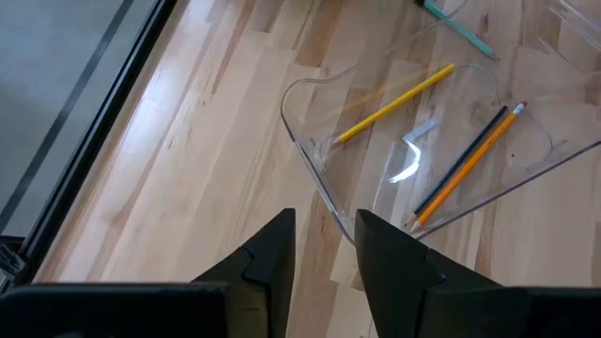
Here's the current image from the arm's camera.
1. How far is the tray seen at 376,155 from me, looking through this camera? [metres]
0.353 metres
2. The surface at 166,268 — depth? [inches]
14.2 inches
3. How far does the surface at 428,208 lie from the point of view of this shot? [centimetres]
32.3 centimetres
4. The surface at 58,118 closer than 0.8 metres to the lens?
no
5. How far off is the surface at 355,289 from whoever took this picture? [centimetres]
31.3 centimetres
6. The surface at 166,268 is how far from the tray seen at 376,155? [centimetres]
28.1 centimetres
